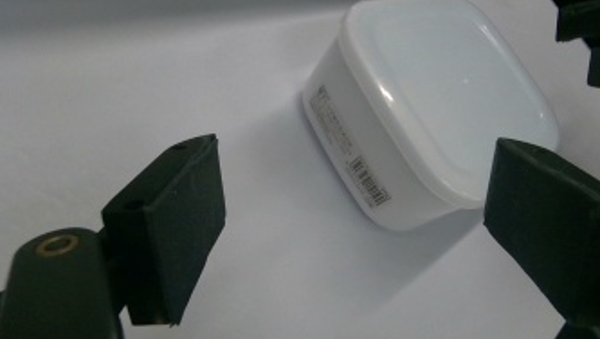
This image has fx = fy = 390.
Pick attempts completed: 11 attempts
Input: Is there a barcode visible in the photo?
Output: Yes, there is a barcode on a label.
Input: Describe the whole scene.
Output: A white plastic container with rounded corners and a lid sits on a plain white surface. A label with a barcode is on its side. The dark jaws of a gripper reach in from the left and right edges.
Input: Between the container at <435, 91> and the point at <458, 285>, what's the distance? Reply in plain English.
Output: The container at <435, 91> and the point at <458, 285> are 11.7 centimeters apart.
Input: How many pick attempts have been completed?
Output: 11 attempts
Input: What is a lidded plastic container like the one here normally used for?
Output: It is normally used for storing food or other small items.
Input: Estimate depth: the container at <435, 91>. Reply in plain English.
Output: Relative to the camera, the container at <435, 91> sits at a depth of 18.1 centimeters.
Input: What's the distance from my viewpoint to the point at <314, 190>? Reply in plain English.
Output: The range from the camera to the point at <314, 190> is 21.1 centimeters.
Input: Which is nearest the camera out of the point at <352, 60> and the point at <458, 285>? Reply in plain English.
Output: Between the point at <352, 60> and the point at <458, 285>, the lens is nearest to the point at <352, 60>.
